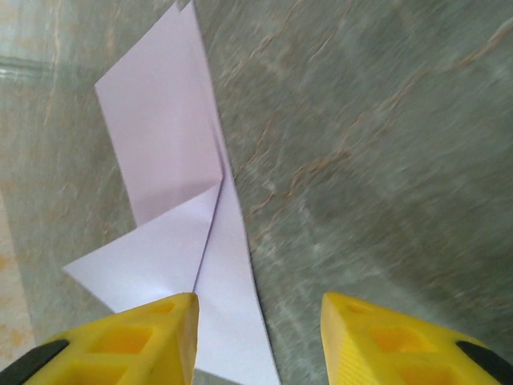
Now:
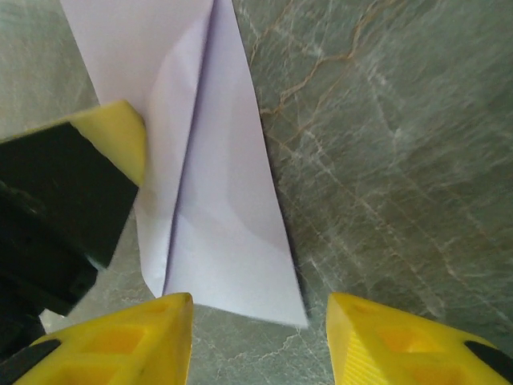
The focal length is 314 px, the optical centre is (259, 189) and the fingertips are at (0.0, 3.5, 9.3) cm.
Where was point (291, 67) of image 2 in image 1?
[256, 193]
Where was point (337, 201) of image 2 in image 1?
[284, 284]
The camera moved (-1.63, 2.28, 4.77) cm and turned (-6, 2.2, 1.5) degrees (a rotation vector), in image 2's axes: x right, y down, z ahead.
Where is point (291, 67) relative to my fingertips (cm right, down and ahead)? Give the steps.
In image 1: (256, 193)
Lens distortion: small
Corrected for the turn = (256, 193) rotated by (6, -2.2, -1.5) degrees = (244, 160)
Parallax in y = 160 - 67 = 93 px
Pixels from centre = 160 - 189 = -29 px
Depth = (focal length · move down - pixels from centre · move ahead) / parallax = (314 · 2.28 - (-29) · 4.77) / 93 = (715.92 - (-138.33)) / 93 = 854.25 / 93 = 9.2 cm
Right of the camera = (x - centre x) · depth / focal length = (291 - 259) · 9.2 / 314 = 0.9 cm
Down from the camera = (y - centre y) · depth / focal length = (67 - 189) · 9.2 / 314 = -3.6 cm
From the fingertips = (right, down, depth) - fingertips = (0.9, -3.6, 9.2) - (0.0, 3.5, 9.3) = (0.9, -7.1, -0.1) cm
If I closed now, would that point be between the fingertips? no
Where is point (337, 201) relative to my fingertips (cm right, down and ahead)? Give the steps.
In image 1: (284, 284)
Lens distortion: small
Corrected for the turn = (284, 284) rotated by (6, -2.2, -1.5) degrees = (273, 248)
Parallax in x = 273 - 337 = -64 px
Pixels from centre = 273 - 259 = 14 px
Depth = (focal length · move right - pixels from centre · move ahead) / parallax = (314 · (-1.63) - 14 · 4.77) / (-64) = (-511.82 - 66.78) / (-64) = -578.6 / (-64) = 9.0 cm
Right of the camera = (x - centre x) · depth / focal length = (337 - 259) · 9.0 / 314 = 2.2 cm
Down from the camera = (y - centre y) · depth / focal length = (201 - 189) · 9.0 / 314 = 0.3 cm
From the fingertips = (right, down, depth) - fingertips = (2.2, 0.3, 9.0) - (0.0, 3.5, 9.3) = (2.2, -3.2, -0.3) cm
If I closed now, would that point be between the fingertips? no
